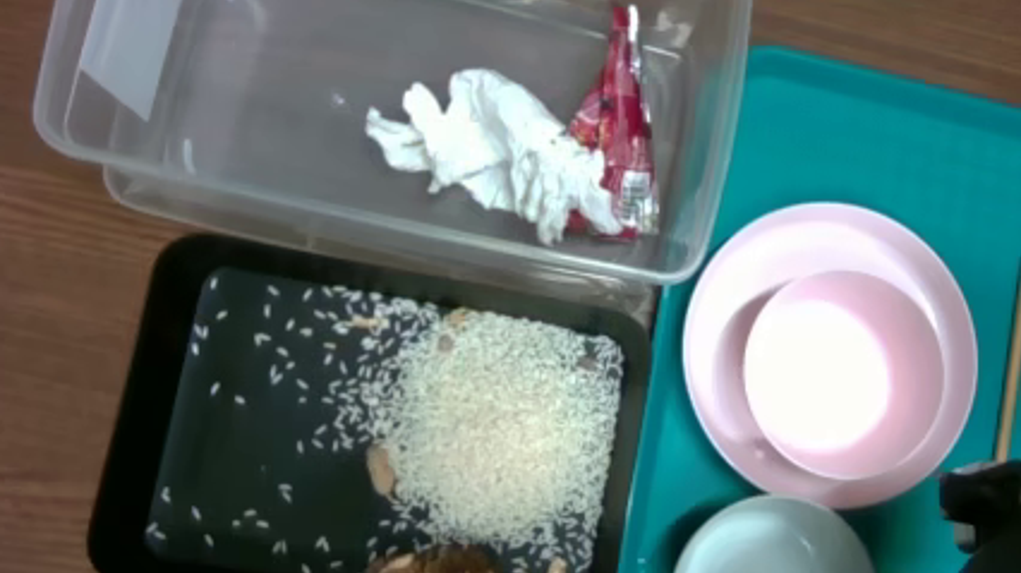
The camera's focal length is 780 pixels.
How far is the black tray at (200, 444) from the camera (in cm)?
41.8
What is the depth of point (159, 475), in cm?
42.8
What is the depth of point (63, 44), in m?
0.347
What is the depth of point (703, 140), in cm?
41.4
